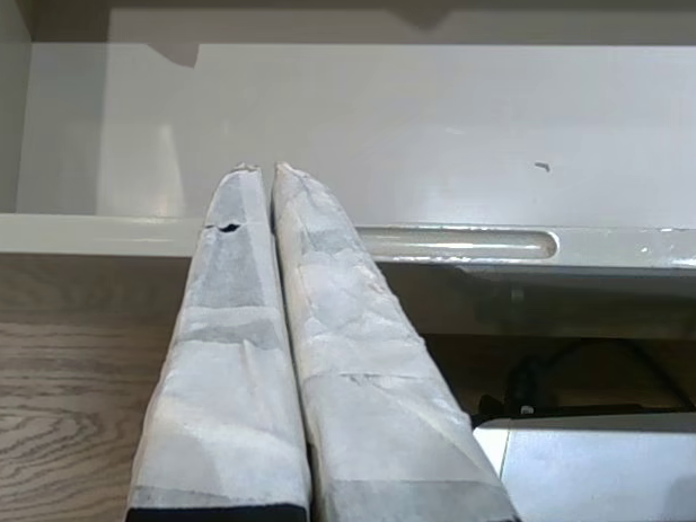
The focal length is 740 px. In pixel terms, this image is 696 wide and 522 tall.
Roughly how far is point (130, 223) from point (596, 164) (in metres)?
0.405

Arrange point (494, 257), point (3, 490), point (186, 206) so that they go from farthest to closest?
point (3, 490), point (186, 206), point (494, 257)

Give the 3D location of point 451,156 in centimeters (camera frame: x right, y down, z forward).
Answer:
(7.6, -8.0, 58.4)

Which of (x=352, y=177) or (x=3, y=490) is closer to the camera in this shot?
(x=352, y=177)

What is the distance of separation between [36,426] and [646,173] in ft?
2.291

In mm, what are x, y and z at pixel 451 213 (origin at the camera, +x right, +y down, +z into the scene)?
(74, -35, 573)

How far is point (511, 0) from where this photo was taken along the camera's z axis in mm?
619

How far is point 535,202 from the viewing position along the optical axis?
0.587 meters

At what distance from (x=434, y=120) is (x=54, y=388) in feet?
1.869

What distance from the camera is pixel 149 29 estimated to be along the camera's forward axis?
56.9 centimetres

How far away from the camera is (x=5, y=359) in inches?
33.81

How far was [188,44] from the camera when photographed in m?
0.571

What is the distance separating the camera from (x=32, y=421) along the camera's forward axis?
33.38 inches

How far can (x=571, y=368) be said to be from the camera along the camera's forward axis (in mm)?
977

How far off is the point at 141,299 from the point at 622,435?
0.470 m

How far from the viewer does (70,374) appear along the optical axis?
86.8cm

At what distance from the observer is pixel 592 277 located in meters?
0.361

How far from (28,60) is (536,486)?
1.815 feet

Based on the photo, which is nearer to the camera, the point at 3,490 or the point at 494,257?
the point at 494,257

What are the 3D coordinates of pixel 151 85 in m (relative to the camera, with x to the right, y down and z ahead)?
(-0.154, -0.138, 0.559)

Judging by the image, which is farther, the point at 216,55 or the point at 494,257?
the point at 216,55

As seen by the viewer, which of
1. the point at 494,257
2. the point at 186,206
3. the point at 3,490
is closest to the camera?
the point at 494,257

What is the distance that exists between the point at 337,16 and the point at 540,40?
0.162 m
